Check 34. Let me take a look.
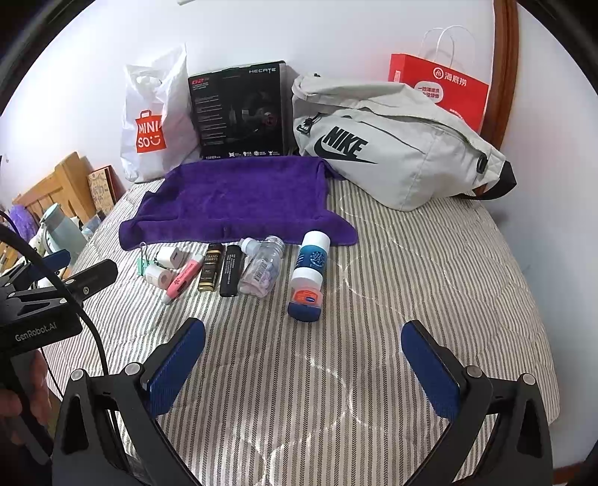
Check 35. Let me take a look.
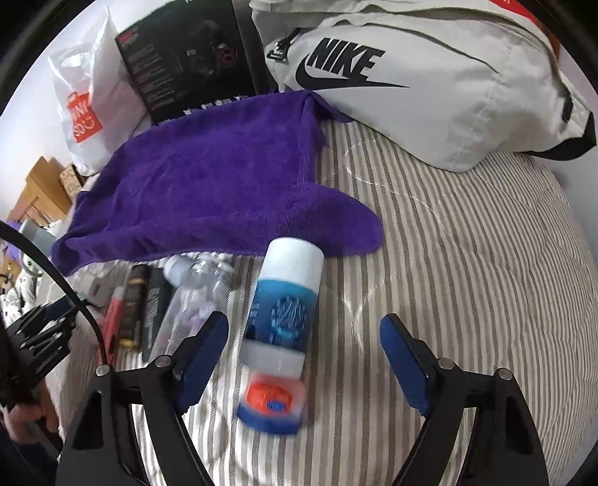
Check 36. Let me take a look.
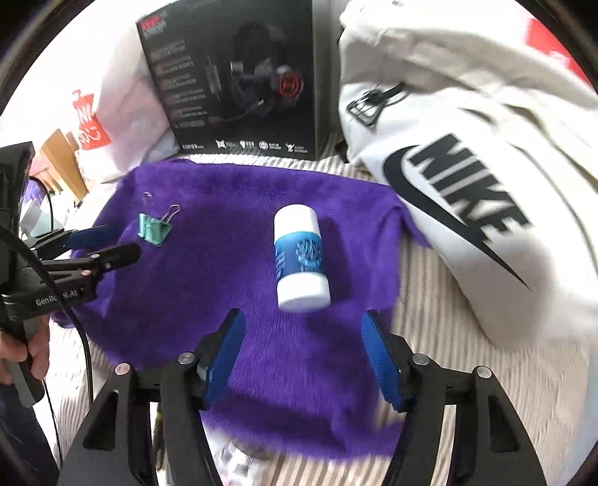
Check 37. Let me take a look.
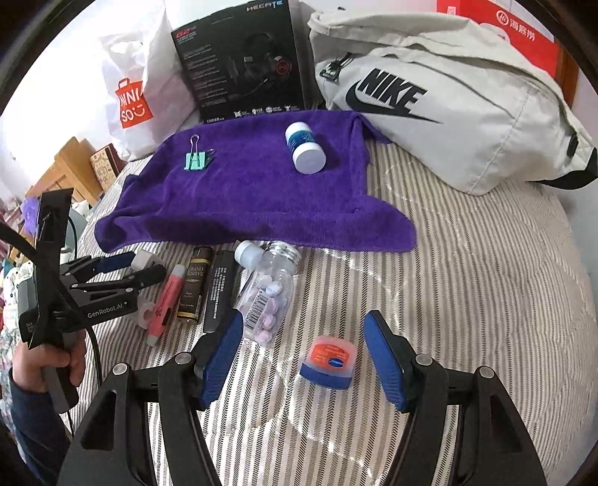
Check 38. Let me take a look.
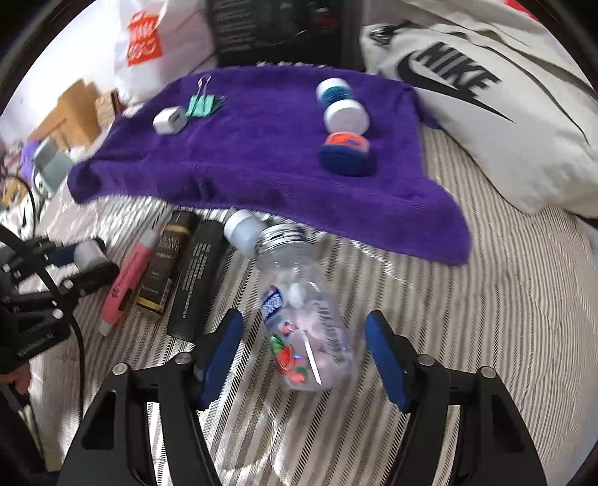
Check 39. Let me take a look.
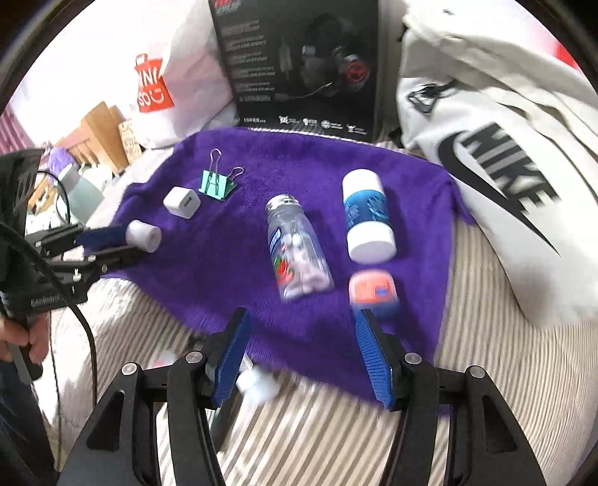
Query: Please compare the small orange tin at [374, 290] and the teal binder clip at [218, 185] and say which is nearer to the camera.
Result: the small orange tin
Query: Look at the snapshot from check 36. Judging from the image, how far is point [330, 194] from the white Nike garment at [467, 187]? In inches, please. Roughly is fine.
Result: 4in
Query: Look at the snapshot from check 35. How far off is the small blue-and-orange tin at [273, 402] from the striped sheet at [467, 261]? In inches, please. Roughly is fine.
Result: 6in
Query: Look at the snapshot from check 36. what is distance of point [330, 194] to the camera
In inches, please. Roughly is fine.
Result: 8in
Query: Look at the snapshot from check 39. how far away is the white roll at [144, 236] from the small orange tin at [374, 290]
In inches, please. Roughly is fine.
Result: 8in
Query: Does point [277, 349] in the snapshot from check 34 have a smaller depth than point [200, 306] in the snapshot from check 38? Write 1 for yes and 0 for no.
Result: 0
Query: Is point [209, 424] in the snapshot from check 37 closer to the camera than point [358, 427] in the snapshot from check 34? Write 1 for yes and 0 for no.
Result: 1
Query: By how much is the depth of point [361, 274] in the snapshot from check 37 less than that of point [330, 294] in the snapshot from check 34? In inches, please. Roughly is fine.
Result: 3in
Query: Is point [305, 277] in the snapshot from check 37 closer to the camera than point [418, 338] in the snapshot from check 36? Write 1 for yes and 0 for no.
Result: 0
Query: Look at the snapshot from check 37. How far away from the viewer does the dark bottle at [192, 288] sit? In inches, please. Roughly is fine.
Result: 8in
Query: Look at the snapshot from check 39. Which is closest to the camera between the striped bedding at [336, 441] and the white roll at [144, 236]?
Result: the striped bedding
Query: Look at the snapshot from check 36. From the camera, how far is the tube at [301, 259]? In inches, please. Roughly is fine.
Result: 6in
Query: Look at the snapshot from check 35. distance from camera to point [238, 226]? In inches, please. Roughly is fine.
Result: 5in
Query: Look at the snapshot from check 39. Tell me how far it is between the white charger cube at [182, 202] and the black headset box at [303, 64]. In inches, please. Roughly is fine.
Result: 8in
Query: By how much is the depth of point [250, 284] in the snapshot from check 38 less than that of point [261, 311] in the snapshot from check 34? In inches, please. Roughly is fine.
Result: 5in
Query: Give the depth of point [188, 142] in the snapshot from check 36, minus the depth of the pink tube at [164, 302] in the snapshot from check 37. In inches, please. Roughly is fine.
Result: 3in
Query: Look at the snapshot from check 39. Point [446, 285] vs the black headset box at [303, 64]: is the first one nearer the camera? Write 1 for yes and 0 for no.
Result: 1
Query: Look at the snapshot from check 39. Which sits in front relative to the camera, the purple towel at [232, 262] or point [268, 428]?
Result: point [268, 428]
